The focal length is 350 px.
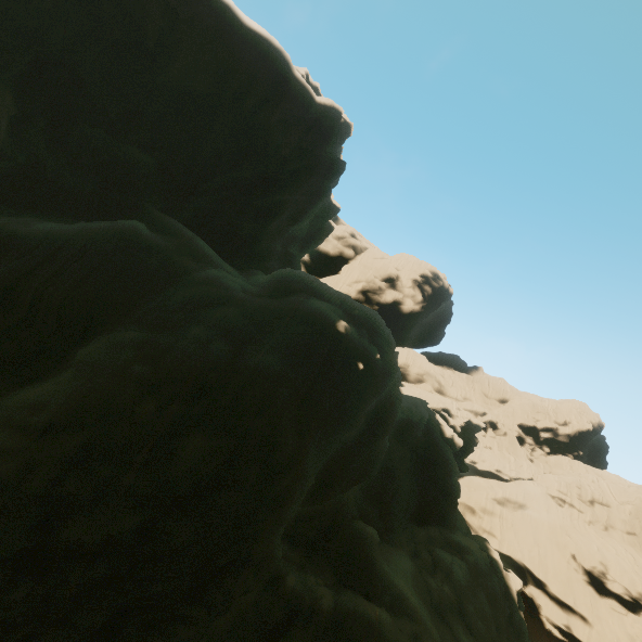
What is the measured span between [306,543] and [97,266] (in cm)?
1975

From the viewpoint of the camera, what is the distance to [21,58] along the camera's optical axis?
19.5m

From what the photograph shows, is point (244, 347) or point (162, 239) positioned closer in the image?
point (244, 347)

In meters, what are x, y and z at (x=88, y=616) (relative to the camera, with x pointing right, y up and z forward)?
(-8.13, -10.32, 12.10)

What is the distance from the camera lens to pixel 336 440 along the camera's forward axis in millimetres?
16915

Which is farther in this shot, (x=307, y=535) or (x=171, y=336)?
(x=307, y=535)

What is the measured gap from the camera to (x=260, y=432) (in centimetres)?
1335

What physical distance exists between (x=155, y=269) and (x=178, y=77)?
648 inches

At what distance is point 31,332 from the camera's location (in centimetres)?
1700

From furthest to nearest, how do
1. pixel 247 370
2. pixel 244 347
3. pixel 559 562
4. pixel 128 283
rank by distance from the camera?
pixel 559 562
pixel 128 283
pixel 244 347
pixel 247 370

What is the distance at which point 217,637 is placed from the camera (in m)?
16.1

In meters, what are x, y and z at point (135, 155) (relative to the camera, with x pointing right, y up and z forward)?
(-12.12, 10.77, 22.48)

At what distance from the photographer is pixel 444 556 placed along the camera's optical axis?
2559 centimetres

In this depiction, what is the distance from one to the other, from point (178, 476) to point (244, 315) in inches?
323

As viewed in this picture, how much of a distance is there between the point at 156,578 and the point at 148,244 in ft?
52.0

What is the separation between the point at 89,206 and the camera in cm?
2234

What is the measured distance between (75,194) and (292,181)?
16094mm

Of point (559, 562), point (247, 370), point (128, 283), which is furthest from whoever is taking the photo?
point (559, 562)

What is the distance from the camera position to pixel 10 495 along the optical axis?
1115 centimetres

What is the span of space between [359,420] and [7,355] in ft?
55.4

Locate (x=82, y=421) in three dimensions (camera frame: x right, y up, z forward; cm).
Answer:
(-847, -357, 1230)

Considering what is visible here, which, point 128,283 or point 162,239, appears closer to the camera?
point 128,283

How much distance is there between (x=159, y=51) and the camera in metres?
23.6
